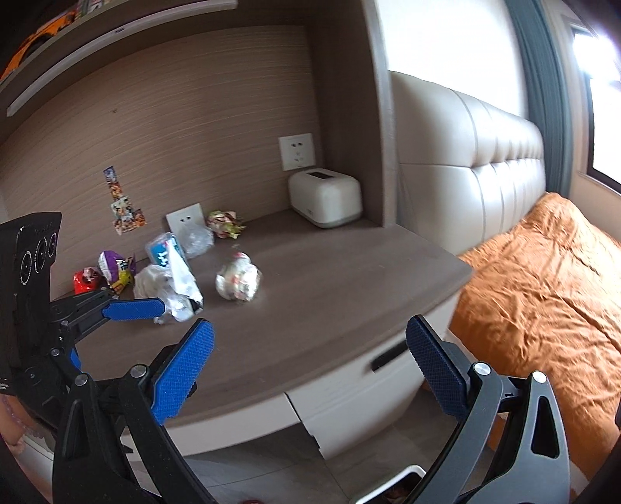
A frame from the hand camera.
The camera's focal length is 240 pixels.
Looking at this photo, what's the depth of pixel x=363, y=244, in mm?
It's about 420 mm away.
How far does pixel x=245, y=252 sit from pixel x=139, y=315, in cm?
I'd say 28.9 cm.
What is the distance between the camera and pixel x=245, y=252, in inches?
Close to 17.6 in.
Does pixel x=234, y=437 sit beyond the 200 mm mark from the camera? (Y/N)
Y
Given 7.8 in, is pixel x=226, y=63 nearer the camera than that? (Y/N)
N
